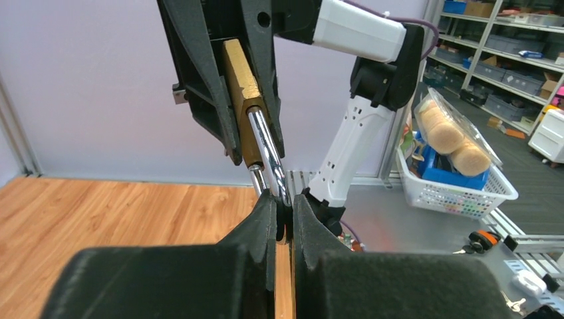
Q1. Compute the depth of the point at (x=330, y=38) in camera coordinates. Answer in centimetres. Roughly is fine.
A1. 34 centimetres

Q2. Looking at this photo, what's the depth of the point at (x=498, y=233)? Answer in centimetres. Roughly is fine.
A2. 70 centimetres

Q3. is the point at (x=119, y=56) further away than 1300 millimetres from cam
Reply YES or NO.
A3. NO

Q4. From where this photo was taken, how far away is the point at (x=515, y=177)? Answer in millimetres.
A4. 2531 millimetres

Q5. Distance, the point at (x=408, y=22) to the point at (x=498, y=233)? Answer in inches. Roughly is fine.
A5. 23 inches

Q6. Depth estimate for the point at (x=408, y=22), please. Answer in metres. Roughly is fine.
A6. 0.41 metres

